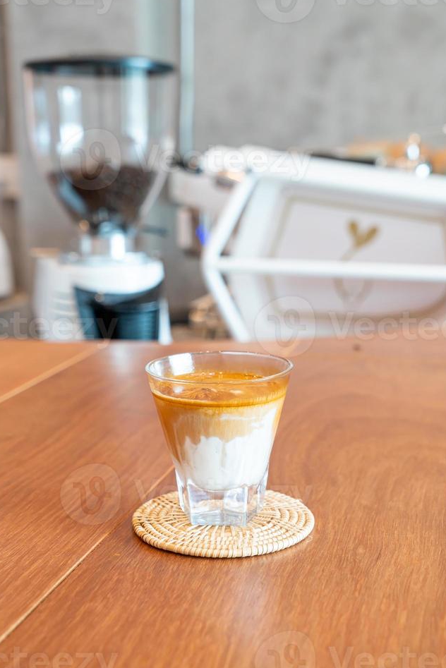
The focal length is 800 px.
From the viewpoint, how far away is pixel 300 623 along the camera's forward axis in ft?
1.07

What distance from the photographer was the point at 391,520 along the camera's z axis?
44 centimetres

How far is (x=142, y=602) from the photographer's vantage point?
1.12 feet

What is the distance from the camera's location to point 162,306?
1.80 m

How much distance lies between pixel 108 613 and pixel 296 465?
0.71 ft

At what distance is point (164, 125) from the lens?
6.18 ft

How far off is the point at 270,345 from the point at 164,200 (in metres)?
2.05

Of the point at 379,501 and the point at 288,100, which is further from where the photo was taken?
the point at 288,100

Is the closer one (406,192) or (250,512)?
(250,512)

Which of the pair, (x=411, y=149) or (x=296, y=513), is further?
(x=411, y=149)

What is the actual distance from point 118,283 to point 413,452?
1.12 metres

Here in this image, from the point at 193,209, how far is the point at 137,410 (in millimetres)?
1916

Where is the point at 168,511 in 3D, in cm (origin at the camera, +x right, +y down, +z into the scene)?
(-3, 10, 43)

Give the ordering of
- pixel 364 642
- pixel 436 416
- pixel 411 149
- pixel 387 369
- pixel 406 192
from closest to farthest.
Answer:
pixel 364 642, pixel 436 416, pixel 387 369, pixel 406 192, pixel 411 149

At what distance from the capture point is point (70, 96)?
180 centimetres

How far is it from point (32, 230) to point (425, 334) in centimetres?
198

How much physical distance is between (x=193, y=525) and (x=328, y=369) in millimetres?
410

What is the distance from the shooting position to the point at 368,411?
0.65 metres

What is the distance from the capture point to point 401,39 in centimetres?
291

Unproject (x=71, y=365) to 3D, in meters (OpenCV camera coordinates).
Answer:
(-0.15, 0.03, 0.81)

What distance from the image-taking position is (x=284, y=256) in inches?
72.1

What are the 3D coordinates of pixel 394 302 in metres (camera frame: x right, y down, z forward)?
(0.38, -0.07, 1.79)

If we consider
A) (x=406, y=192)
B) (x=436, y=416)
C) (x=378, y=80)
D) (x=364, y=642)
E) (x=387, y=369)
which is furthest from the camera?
(x=378, y=80)
